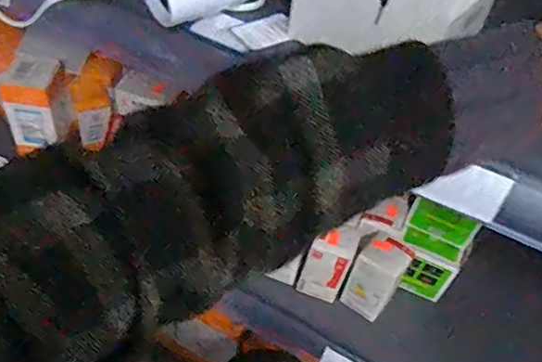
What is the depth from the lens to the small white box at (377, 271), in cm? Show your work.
Edges: (397, 239), (355, 312)
Real span parallel to the image plane ≈ 10.5 cm
Apparent span = √((397 − 355)² + (312 − 239)²) = 84 px
Focal length ≈ 540 px
Depth = focal length × real span ÷ apparent span = 540 × 10.5 ÷ 84 = 67.5 cm
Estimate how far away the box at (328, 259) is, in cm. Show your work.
Edges: (351, 224), (318, 299)
Real span parallel to the image plane ≈ 10.5 cm
Apparent span = √((351 − 318)² + (299 − 224)²) = 82 px
Depth = focal length × real span ÷ apparent span = 540 × 10.5 ÷ 82 = 69.1 cm
